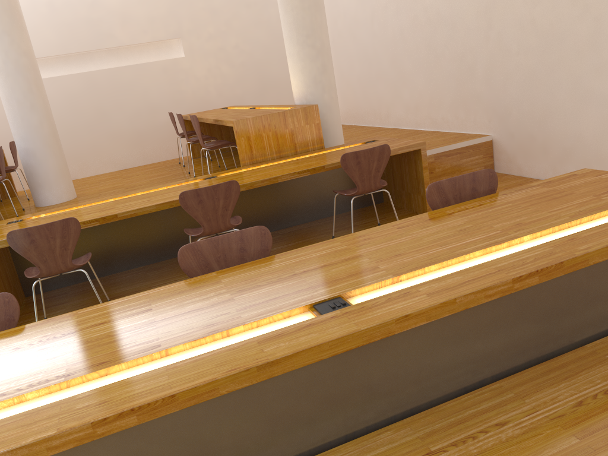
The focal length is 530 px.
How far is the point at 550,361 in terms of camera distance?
1625mm

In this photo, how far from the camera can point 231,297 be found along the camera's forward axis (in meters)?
1.73

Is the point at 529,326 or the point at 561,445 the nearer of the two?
the point at 561,445

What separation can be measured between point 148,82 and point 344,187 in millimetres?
4084

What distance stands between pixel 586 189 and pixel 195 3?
659 cm

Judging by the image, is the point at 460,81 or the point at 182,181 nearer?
the point at 182,181

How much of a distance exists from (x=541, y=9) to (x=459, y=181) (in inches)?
107

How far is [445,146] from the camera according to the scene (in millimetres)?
5034

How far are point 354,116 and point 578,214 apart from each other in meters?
6.27

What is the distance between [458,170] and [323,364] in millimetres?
4153

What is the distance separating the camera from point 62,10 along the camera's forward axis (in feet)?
22.5

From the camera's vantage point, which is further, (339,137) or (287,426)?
(339,137)

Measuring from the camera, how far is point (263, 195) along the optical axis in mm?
4466

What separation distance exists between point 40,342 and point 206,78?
6.58 meters

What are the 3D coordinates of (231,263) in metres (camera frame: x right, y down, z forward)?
(-0.30, 0.15, 2.15)

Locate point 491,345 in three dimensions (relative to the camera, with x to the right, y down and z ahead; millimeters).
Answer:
(557, 350, 1562)

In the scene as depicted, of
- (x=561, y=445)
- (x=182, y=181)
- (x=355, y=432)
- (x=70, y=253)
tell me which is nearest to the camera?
(x=561, y=445)

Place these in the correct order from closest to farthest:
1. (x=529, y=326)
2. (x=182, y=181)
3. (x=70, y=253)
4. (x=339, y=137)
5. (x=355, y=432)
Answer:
(x=355, y=432), (x=529, y=326), (x=70, y=253), (x=182, y=181), (x=339, y=137)

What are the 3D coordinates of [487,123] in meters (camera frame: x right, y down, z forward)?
(1.82, -1.04, 5.23)

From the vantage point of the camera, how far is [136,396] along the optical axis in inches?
48.9

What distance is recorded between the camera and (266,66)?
795cm

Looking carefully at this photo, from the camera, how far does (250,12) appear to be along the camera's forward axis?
7.69 meters

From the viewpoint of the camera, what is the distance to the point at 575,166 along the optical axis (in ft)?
14.3
